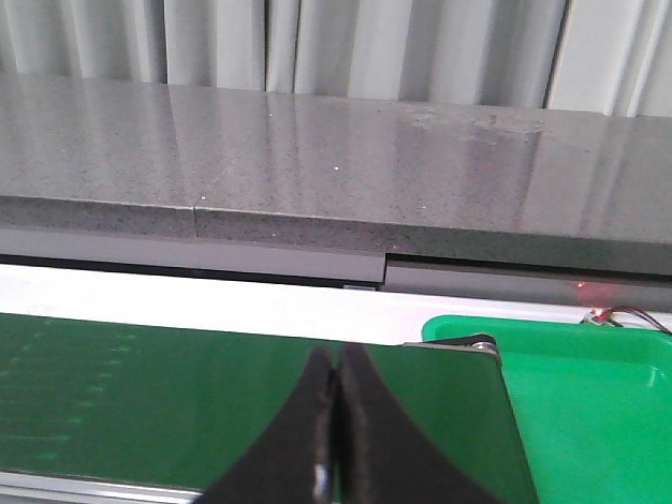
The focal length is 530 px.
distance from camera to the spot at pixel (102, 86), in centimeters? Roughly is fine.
107 centimetres
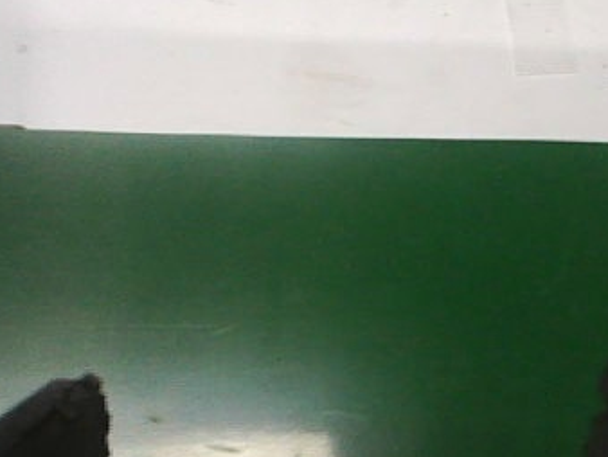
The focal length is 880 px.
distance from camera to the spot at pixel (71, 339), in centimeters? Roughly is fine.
27 centimetres
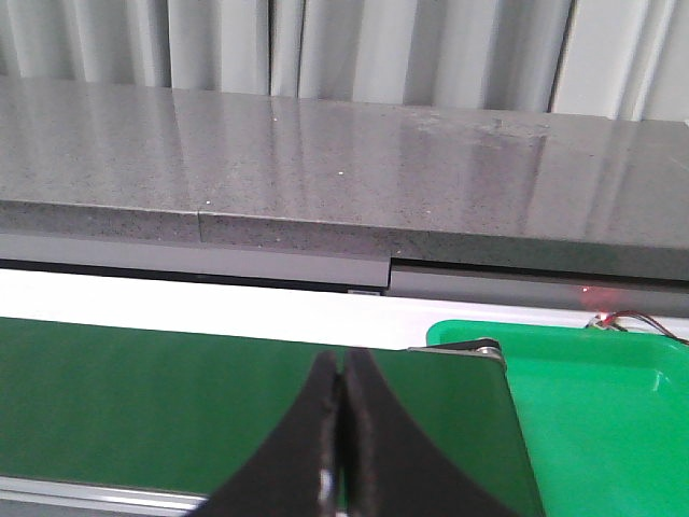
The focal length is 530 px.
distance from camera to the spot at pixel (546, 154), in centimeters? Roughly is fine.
86 centimetres
